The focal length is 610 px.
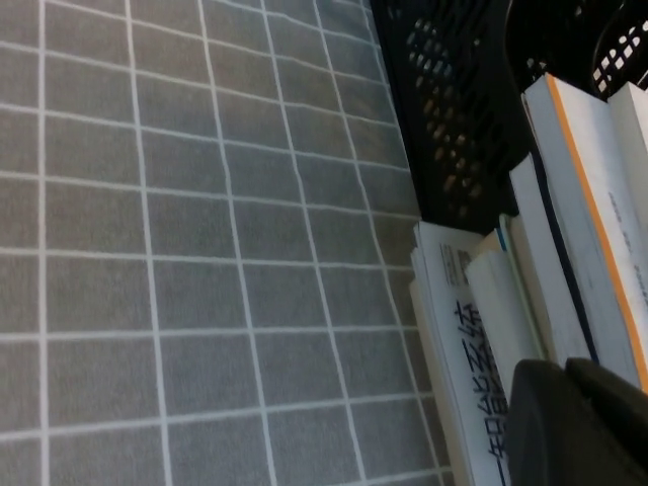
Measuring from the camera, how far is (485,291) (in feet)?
1.005

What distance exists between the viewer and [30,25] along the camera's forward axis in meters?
0.357

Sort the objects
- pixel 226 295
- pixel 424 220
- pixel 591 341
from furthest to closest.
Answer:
pixel 424 220 > pixel 226 295 > pixel 591 341

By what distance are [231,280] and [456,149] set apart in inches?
7.05

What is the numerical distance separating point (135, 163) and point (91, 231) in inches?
2.07

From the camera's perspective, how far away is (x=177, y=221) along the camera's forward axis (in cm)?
34.1

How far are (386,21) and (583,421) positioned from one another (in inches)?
18.63

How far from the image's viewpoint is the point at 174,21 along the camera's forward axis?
41.6 centimetres

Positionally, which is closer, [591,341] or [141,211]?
[591,341]

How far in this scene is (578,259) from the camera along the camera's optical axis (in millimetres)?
269

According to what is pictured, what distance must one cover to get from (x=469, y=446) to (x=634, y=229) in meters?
0.127

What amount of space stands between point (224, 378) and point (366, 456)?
85mm

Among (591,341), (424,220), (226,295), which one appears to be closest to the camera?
(591,341)

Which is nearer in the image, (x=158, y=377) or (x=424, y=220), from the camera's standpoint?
(x=158, y=377)

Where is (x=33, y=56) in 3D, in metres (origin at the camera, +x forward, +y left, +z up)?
(0.348, 0.162, 0.110)

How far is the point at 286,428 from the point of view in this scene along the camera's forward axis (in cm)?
31.0

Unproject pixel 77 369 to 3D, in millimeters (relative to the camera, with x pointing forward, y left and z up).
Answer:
(278, 110, -54)

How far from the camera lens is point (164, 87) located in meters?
0.384

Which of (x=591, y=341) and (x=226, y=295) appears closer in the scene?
(x=591, y=341)

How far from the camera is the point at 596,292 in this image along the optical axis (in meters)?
0.261

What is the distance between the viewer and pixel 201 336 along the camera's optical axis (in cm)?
31.3

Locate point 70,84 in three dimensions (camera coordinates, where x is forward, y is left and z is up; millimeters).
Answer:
(352, 143, 95)

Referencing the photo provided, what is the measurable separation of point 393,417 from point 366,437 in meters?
0.022
